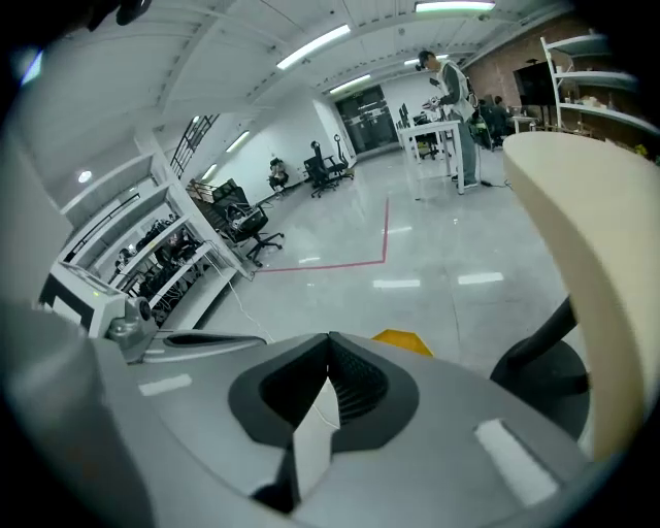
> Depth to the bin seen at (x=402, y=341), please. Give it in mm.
460 mm
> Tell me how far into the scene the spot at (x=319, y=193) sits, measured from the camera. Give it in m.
3.495 m
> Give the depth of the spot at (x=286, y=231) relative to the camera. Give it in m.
2.507 m
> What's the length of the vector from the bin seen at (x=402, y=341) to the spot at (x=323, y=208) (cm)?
247.3 cm
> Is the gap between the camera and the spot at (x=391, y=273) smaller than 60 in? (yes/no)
yes
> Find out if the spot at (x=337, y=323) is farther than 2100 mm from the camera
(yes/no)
no
